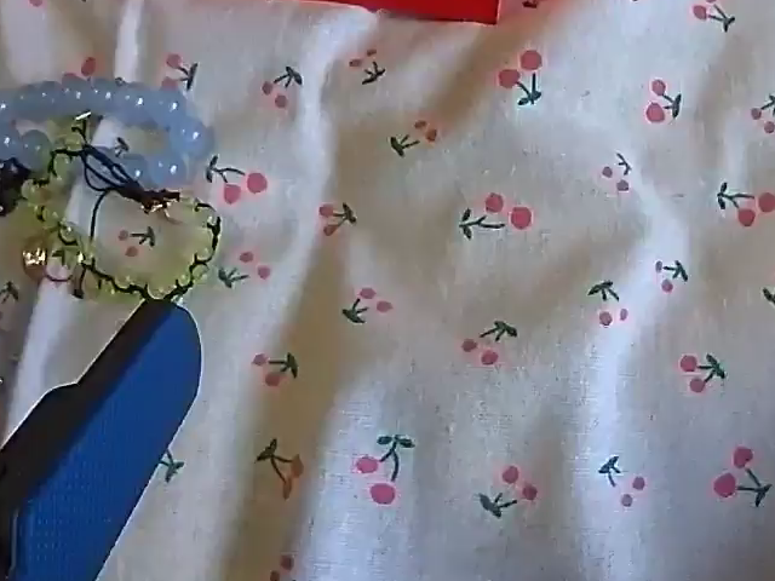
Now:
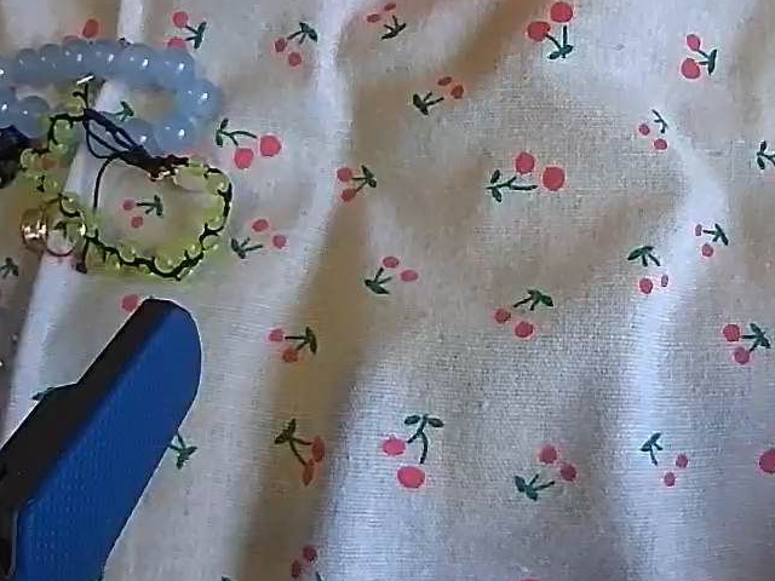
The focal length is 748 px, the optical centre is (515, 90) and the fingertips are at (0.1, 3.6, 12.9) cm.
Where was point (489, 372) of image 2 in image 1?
[457, 397]
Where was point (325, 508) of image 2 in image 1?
[302, 522]
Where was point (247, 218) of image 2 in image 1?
[234, 249]
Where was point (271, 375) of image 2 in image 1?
[255, 398]
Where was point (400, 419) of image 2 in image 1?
[373, 439]
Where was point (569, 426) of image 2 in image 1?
[531, 449]
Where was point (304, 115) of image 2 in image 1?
[289, 154]
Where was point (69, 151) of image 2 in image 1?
[68, 183]
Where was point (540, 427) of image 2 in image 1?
[504, 450]
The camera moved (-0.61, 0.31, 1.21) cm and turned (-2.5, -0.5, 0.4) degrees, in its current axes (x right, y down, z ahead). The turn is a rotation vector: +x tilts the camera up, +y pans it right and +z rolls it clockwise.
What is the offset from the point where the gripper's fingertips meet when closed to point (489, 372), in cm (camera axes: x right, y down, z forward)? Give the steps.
Match in image 1: (457, 397)
Lens distortion: too large to triangulate
Depth: about 15.6 cm
Right of the camera: about -0.6 cm
Down from the camera: about 6.2 cm
From the fingertips = (right, down, depth) - fingertips = (-0.6, 6.2, 15.6) - (0.1, 3.6, 12.9) = (-0.7, 2.6, 2.7) cm
Would closing now pinch that exact spot? no
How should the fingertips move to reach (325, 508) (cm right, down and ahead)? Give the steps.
Match in image 1: (302, 522)
Lens distortion: too large to triangulate
Depth: about 13.7 cm
Right of the camera: about -4.0 cm
Down from the camera: about 8.9 cm
From the fingertips = (right, down, depth) - fingertips = (-4.0, 8.9, 13.7) - (0.1, 3.6, 12.9) = (-4.1, 5.3, 0.8) cm
Would closing now pinch that exact spot? no
